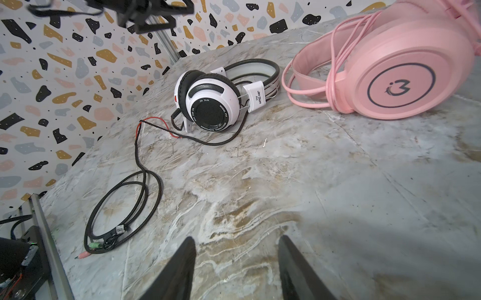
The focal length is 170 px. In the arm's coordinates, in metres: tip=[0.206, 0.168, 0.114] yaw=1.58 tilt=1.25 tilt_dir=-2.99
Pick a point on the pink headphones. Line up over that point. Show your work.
Pink headphones: at (406, 49)
Spot straight below the gripper: (278, 276)
Error right in the picture ~ 0.164 m
Error up in the picture ~ 0.136 m
Picture right, in the arm's axes = (cos(yaw), sin(yaw)) = (cos(1.58), sin(1.58)) = (-0.009, 1.000)
Picture up, in the arm's axes = (-sin(yaw), cos(yaw)) = (-1.000, -0.009)
Move = error right * picture right + error up * picture up = 0.164 * (-0.009, 1.000) + 0.136 * (-1.000, -0.009) = (-0.137, 0.163) m
Goal = tip + move = (0.206, 0.168) + (-0.137, 0.163) = (0.069, 0.331) m
Length of the move = sqrt((-0.137)**2 + 0.163**2) = 0.213 m
Lined up to begin with (within 0.02 m)? 0.213 >= 0.02, so no
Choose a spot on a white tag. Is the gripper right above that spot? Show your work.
White tag: at (254, 89)
Spot straight below the gripper: (278, 276)
Error right in the picture ~ 0.015 m (measured in the arm's xy plane; from this camera angle, the point appears left of the landing spot)
Error up in the picture ~ 0.247 m
Picture right, in the arm's axes = (cos(yaw), sin(yaw)) = (cos(1.58), sin(1.58)) = (-0.009, 1.000)
Picture up, in the arm's axes = (-sin(yaw), cos(yaw)) = (-1.000, -0.009)
Move = error right * picture right + error up * picture up = 0.015 * (-0.009, 1.000) + 0.247 * (-1.000, -0.009) = (-0.247, 0.013) m
Goal = tip + move = (0.206, 0.168) + (-0.247, 0.013) = (-0.041, 0.181) m
Length of the move = sqrt((-0.247)**2 + 0.013**2) = 0.247 m
Lined up (within 0.02 m)? 0.247 >= 0.02, so no
